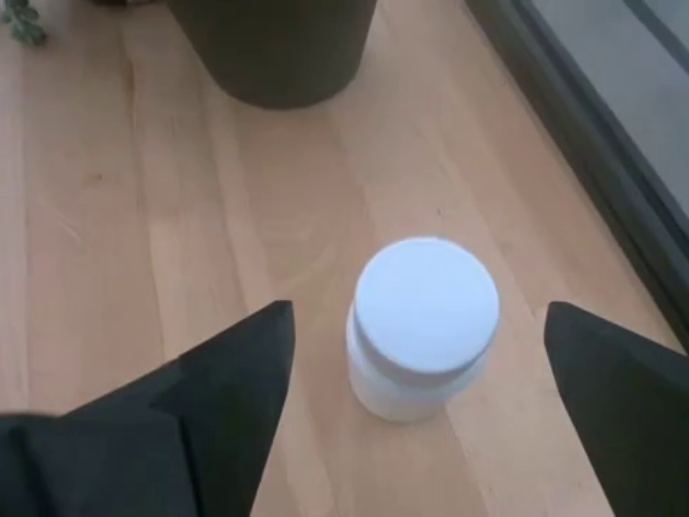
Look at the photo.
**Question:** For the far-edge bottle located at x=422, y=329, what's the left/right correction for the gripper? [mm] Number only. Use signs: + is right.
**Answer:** +1

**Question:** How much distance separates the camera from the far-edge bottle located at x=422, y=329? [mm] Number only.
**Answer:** 112

